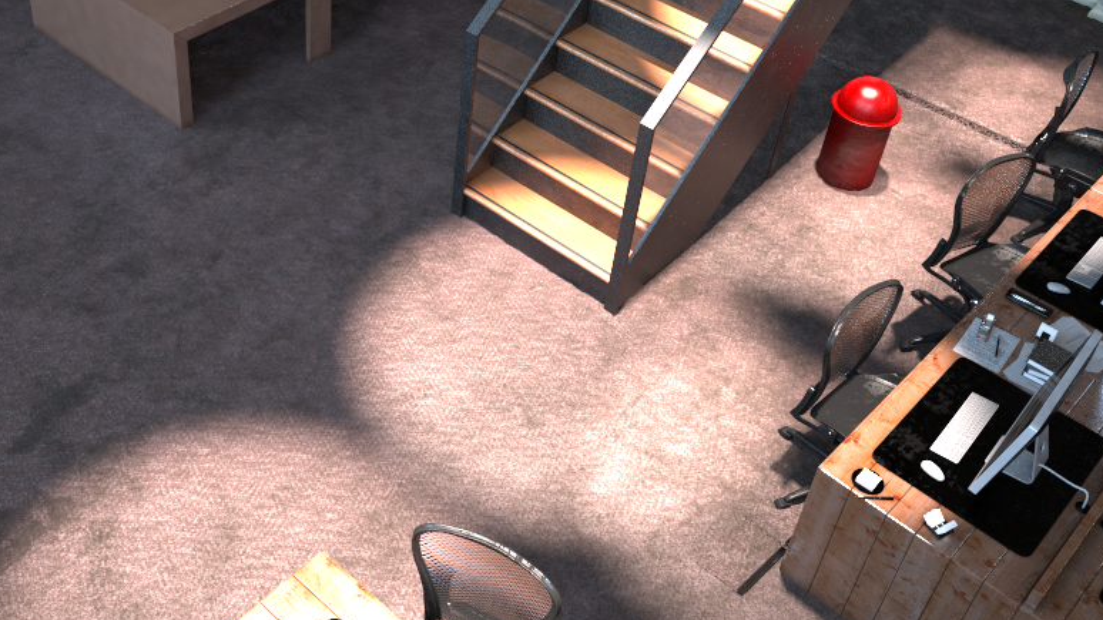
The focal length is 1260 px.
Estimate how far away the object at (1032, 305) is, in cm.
604.7
